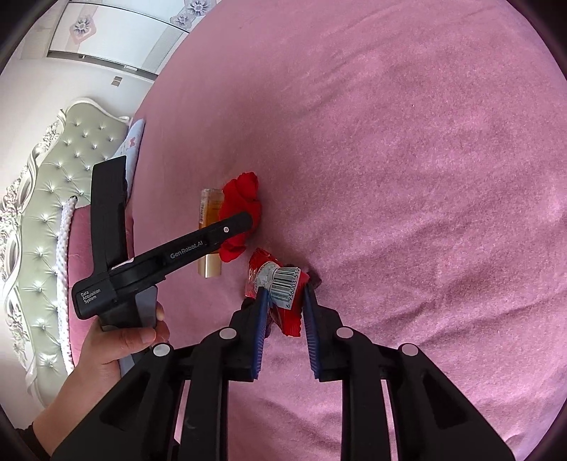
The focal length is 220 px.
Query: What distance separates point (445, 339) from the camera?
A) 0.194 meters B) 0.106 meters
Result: B)
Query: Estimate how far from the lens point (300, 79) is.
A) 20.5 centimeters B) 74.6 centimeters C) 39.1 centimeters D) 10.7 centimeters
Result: A)
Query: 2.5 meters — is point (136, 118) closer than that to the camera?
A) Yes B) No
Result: A)
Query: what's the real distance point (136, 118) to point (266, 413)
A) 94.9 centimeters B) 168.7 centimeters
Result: B)
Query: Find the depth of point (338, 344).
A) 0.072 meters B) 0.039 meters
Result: A)
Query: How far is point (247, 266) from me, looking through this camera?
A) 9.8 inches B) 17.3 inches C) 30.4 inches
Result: A)
